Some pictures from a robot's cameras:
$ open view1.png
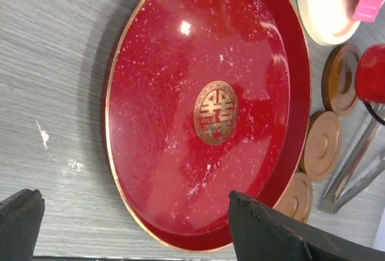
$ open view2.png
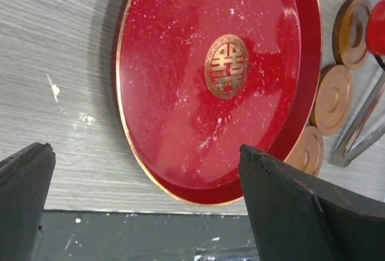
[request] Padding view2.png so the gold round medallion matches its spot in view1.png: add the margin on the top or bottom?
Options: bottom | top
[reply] top
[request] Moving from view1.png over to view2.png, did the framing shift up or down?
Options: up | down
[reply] down
